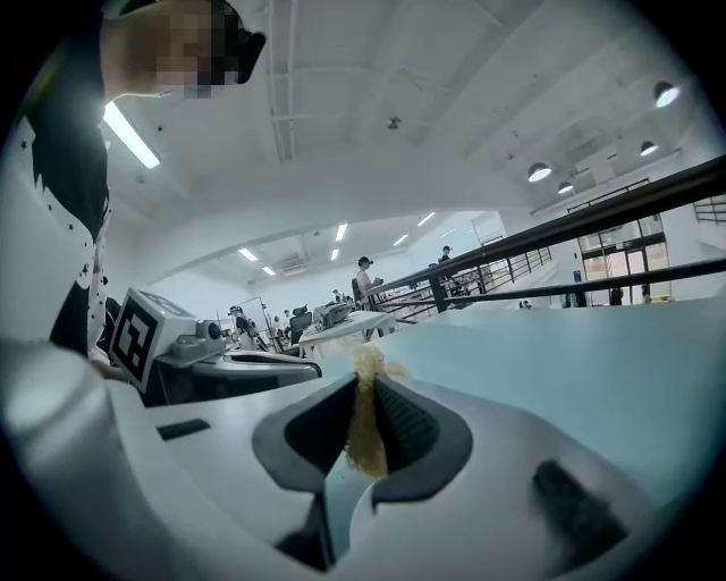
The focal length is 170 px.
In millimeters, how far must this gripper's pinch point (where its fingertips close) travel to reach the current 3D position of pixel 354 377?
7

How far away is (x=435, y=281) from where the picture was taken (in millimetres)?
1071

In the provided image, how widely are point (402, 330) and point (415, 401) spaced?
734mm

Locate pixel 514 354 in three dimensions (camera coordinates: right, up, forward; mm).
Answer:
(314, -135, 285)

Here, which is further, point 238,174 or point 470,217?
point 470,217

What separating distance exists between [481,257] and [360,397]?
80.0cm

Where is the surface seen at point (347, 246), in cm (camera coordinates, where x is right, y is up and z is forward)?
(-53.3, 127.2, 481.9)

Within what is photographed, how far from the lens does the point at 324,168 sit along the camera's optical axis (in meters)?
2.33

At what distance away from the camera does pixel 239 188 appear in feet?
6.55

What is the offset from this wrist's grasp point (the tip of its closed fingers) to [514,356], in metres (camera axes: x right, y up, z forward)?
(0.315, -0.084, 0.172)

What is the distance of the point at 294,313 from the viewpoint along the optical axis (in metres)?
3.02

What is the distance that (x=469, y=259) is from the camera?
735mm

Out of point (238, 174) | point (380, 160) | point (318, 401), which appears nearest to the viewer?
point (318, 401)

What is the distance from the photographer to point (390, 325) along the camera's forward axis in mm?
1471

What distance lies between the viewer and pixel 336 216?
2.42m

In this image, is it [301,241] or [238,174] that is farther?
[301,241]

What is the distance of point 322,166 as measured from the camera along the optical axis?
7.601 ft

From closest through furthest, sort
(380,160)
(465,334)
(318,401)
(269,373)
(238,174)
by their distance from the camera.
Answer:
(318,401) → (269,373) → (465,334) → (238,174) → (380,160)

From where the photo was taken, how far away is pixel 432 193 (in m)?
2.87

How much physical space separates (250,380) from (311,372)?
0.05m

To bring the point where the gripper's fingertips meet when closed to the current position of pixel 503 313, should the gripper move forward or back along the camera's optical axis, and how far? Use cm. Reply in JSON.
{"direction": "forward", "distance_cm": 42.3}

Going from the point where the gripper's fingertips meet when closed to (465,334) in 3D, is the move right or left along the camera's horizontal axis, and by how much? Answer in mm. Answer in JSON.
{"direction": "right", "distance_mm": 320}

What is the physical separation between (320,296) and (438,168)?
14.291 feet

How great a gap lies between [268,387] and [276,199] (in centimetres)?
277.8

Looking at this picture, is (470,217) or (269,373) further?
(470,217)

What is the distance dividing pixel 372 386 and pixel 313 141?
328.0 centimetres

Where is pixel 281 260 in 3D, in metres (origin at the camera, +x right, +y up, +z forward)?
(-2.345, 0.854, 4.456)
